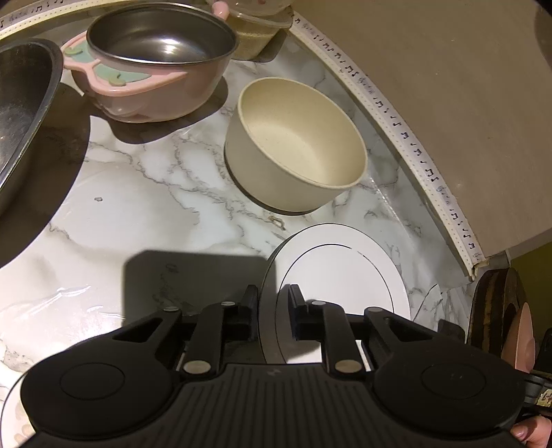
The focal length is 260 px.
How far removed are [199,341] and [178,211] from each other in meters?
0.119

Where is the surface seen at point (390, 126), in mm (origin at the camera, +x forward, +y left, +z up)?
(253, -132, 115)

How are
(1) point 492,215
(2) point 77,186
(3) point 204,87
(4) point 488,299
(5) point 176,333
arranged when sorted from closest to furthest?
(5) point 176,333, (2) point 77,186, (3) point 204,87, (1) point 492,215, (4) point 488,299

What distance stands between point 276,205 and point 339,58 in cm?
21.6

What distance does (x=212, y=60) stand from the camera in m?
0.142

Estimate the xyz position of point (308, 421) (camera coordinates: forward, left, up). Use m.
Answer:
(0.042, -0.007, -0.039)

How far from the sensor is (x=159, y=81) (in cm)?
12.6

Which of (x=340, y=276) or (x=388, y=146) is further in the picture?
(x=388, y=146)

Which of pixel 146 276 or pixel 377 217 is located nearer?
pixel 146 276

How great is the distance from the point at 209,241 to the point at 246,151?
0.066m

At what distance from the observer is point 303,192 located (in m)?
0.171

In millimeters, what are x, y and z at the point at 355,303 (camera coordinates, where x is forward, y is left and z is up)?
(190, -65, -58)

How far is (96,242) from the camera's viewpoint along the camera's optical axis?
13.9 cm

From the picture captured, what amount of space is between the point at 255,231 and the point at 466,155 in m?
0.228

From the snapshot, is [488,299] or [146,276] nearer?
[146,276]

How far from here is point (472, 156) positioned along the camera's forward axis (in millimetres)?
199

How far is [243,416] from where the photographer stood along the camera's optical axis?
43 mm

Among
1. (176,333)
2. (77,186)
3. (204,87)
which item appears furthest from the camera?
(204,87)

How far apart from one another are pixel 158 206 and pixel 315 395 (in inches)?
6.20

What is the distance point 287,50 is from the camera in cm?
28.5

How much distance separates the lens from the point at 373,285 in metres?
0.201

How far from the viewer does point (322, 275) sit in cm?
18.8

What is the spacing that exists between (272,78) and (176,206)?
0.127 meters
